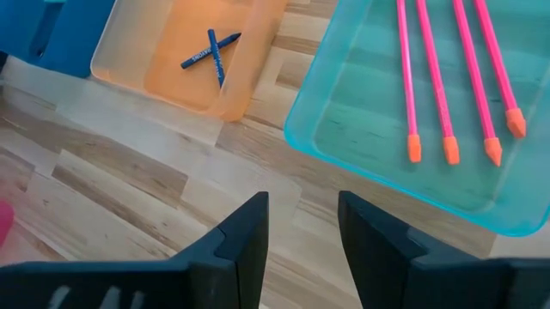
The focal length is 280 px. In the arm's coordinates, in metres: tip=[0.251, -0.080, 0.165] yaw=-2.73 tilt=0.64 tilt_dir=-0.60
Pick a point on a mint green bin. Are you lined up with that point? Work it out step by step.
Mint green bin: pixel (346, 121)
Where the gripper would land if lowered straight down: (357, 202)
Offset right in the picture ~ -0.007 m
Offset up in the picture ~ 0.082 m
Picture right, in the arm's axes = (cos(yaw), sin(yaw)) = (cos(-2.73), sin(-2.73)) = (-0.916, -0.400)
Picture up, in the arm's axes = (-sin(yaw), cos(yaw)) = (0.400, -0.916)
Move = offset right * picture right + offset up * picture up = -0.007 * (-0.916, -0.400) + 0.082 * (0.400, -0.916) = (0.039, -0.072) m
Goal = tip + move = (0.251, -0.080) + (0.039, -0.072) = (0.290, -0.152) m
Distance to move = sqrt(0.039**2 + (-0.072)**2) = 0.082 m
Lined up (within 0.02 m)? 0.082 >= 0.02, so no
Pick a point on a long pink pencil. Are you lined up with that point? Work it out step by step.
Long pink pencil: pixel (493, 149)
Where the gripper would land if lowered straight down: (357, 202)
Offset right in the picture ~ 0.117 m
Offset up in the picture ~ 0.045 m
Picture right, in the arm's axes = (cos(yaw), sin(yaw)) = (cos(-2.73), sin(-2.73)) = (-0.916, -0.400)
Picture up, in the arm's axes = (-sin(yaw), cos(yaw)) = (0.400, -0.916)
Move = offset right * picture right + offset up * picture up = 0.117 * (-0.916, -0.400) + 0.045 * (0.400, -0.916) = (-0.089, -0.088) m
Goal = tip + move = (0.251, -0.080) + (-0.089, -0.088) = (0.162, -0.168) m
Distance to move = sqrt((-0.089)**2 + (-0.088)**2) = 0.125 m
Lined up (within 0.02 m)? 0.125 >= 0.02, so no
